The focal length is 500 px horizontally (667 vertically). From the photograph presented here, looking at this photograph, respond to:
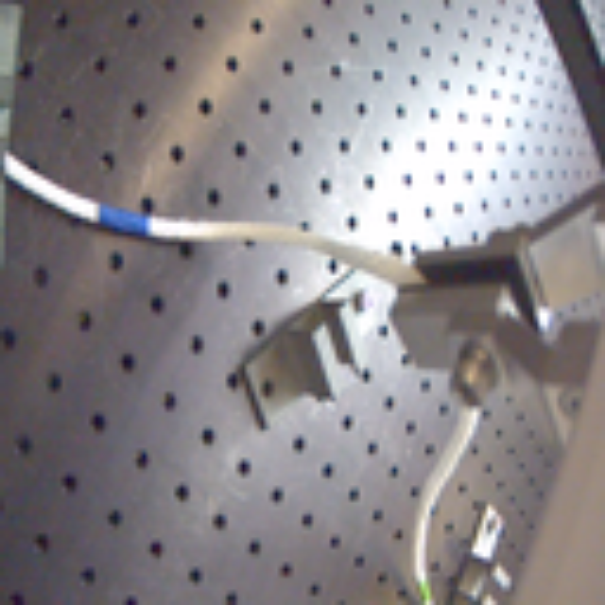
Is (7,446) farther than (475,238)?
No

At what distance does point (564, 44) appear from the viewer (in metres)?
0.685

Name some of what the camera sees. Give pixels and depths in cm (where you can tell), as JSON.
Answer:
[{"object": "cable", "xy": [262, 238]}, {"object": "grey clip", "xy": [295, 361], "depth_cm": 26.5}]

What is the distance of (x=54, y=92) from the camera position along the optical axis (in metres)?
0.194

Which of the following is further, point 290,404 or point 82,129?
point 290,404

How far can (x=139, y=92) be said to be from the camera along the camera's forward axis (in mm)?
217

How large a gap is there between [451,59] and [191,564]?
0.319m

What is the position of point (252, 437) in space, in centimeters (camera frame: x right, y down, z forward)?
(-2.8, 5.1, 25.5)

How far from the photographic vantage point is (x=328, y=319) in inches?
10.39

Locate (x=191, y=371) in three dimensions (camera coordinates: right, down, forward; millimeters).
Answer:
(-56, 24, 235)

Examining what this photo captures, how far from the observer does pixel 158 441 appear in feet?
0.739

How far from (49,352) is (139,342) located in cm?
4.2

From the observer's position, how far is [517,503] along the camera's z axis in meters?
0.407

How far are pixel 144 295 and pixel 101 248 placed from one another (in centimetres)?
2.6

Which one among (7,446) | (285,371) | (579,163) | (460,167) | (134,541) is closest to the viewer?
(7,446)

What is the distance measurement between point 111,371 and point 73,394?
19mm

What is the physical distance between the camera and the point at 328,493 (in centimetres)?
28.4

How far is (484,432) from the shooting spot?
374 millimetres
